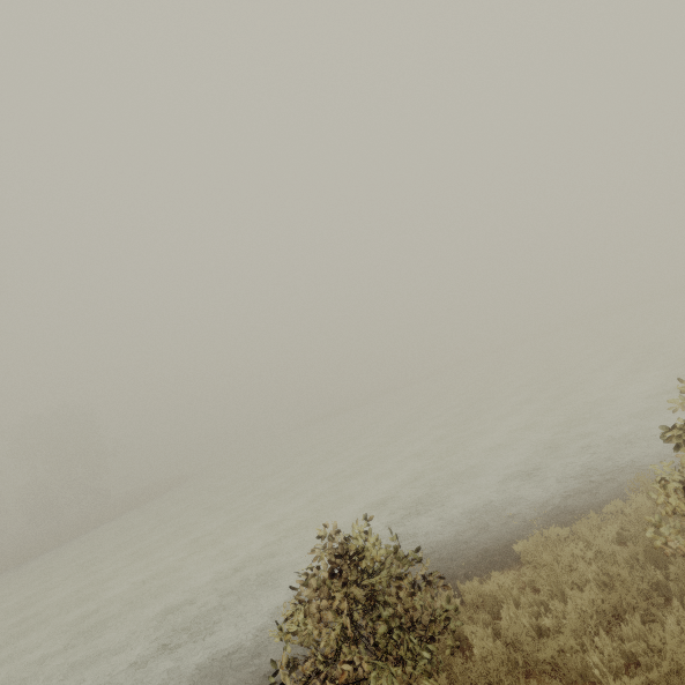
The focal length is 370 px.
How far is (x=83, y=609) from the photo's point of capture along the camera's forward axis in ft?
47.8

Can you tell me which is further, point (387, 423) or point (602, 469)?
point (387, 423)

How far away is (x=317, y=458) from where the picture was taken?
97.3 feet

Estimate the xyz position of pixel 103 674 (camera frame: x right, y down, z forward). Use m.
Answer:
(-5.97, 8.33, 9.08)

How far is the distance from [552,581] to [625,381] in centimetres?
1567

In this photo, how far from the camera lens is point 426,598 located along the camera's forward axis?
21.1 feet

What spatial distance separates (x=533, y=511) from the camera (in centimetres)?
879

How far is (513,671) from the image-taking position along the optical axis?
174 inches

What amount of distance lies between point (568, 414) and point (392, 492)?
8.50 metres

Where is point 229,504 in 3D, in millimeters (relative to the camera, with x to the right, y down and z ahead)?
(-7493, 10841, 24307)

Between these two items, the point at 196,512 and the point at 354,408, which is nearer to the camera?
the point at 196,512

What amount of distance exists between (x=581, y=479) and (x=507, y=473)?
8.64ft

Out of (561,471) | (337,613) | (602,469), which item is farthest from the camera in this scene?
(561,471)

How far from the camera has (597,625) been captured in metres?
4.93

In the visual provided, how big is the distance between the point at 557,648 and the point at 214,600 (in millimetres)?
9967

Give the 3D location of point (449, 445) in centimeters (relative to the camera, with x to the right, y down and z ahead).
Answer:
(539, 524, 1831)

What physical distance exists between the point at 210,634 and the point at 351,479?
10.8 metres

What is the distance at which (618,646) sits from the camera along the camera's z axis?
4.44m

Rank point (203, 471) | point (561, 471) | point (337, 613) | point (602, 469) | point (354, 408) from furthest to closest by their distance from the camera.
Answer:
point (354, 408) → point (203, 471) → point (561, 471) → point (602, 469) → point (337, 613)

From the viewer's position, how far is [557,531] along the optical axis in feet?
22.3

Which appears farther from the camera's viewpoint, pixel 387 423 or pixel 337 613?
pixel 387 423

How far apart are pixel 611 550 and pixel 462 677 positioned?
3.28 m
